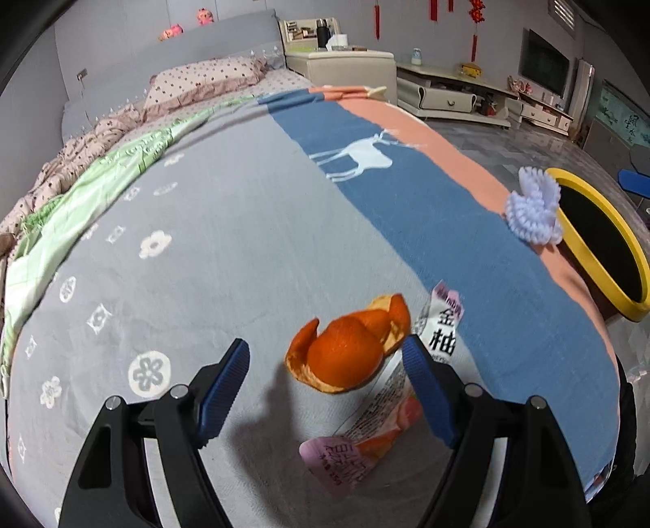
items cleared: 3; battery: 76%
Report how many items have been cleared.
3 items

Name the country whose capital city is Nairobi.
Kenya

camera to the peel seen at x=345, y=353 distance pls
A rough figure will do.
About 0.12 meters from the camera.

Estimate how far from the lens the point at x=397, y=187 is. A rough figure will do.
I'd estimate 0.24 meters.

Is the point at x=385, y=299 in excess of 0.1 meters from the lens?
yes

Which sits in front relative to the camera, the wrapper seen at x=441, y=329 or the point at x=520, y=284?
The wrapper seen at x=441, y=329 is nearer.

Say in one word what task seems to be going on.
Cleaning

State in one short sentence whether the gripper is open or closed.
The gripper is open.

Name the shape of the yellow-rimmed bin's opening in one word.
Round

